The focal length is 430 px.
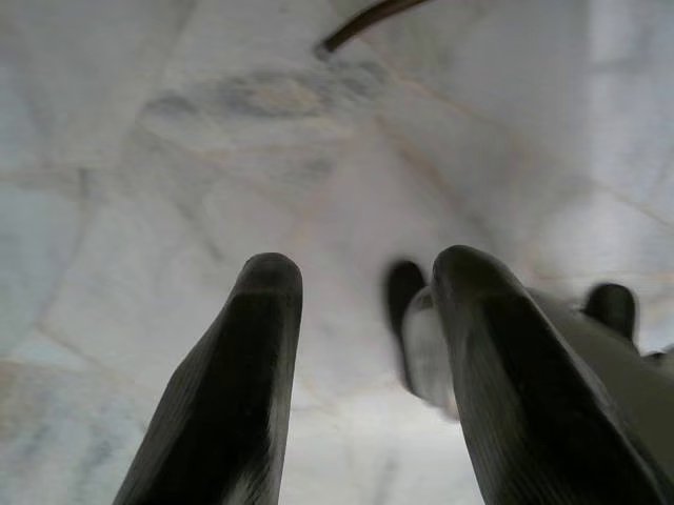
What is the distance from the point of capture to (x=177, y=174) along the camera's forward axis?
2.203 feet

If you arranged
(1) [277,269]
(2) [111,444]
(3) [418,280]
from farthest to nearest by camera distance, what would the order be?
(2) [111,444] > (3) [418,280] > (1) [277,269]

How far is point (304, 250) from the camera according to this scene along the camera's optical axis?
655 mm

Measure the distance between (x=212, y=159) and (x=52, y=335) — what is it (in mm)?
393

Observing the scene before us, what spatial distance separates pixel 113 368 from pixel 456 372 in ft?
2.403

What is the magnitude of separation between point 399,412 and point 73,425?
53.0cm

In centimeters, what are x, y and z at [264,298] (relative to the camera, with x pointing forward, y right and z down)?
(7.6, -1.3, 0.8)

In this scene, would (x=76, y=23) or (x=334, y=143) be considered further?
(x=76, y=23)

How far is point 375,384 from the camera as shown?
0.646 m

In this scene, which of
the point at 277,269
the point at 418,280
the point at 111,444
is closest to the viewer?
the point at 277,269

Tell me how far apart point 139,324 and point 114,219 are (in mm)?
173

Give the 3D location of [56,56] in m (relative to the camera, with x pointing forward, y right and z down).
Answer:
(0.757, -0.503, -0.346)

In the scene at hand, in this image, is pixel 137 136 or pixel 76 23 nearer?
pixel 137 136

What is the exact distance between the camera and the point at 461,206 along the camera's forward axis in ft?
2.097

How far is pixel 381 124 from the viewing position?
2.108 feet

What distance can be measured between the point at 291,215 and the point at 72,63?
1.574 feet

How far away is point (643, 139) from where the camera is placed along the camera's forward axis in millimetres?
612

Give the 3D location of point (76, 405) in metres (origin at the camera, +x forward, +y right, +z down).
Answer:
(0.695, -0.430, 0.251)

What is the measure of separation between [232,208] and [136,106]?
23.2 centimetres

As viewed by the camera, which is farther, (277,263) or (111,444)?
(111,444)

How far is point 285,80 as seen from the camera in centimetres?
63.9

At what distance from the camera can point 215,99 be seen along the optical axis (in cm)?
66.1

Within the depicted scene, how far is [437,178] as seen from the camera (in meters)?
0.641
